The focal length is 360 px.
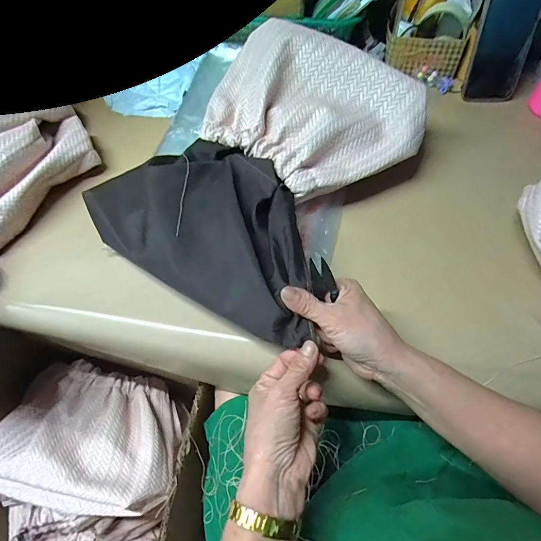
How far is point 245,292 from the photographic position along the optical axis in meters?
0.337

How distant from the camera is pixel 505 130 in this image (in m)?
0.574

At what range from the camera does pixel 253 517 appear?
0.260 m

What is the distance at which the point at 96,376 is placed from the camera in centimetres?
65.4

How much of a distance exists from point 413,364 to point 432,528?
0.113 metres

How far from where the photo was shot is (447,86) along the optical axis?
605 mm

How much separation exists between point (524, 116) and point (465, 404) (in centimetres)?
52.8

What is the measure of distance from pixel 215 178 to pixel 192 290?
0.483 feet

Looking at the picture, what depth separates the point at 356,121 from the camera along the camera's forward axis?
0.474m

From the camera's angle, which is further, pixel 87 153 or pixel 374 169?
pixel 87 153

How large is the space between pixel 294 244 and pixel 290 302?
0.231ft

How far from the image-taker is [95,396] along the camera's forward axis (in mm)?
615

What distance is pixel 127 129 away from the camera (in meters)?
0.591

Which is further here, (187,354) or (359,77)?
(359,77)

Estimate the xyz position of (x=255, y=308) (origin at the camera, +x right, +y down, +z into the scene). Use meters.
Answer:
(-0.014, 0.035, 0.331)

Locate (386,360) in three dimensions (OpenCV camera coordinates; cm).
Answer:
(9.7, 7.6, 29.8)

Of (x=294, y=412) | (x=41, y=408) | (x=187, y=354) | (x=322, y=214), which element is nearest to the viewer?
(x=294, y=412)

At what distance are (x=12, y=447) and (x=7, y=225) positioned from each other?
1.122 feet

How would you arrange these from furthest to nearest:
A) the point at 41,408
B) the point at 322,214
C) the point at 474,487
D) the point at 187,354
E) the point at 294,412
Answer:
the point at 41,408
the point at 322,214
the point at 187,354
the point at 474,487
the point at 294,412

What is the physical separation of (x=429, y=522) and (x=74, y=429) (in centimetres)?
54.2

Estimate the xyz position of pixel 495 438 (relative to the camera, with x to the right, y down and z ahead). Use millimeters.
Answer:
(175, 130, 276)

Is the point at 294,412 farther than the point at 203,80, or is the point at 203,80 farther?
the point at 203,80

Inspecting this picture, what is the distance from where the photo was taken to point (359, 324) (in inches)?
12.00
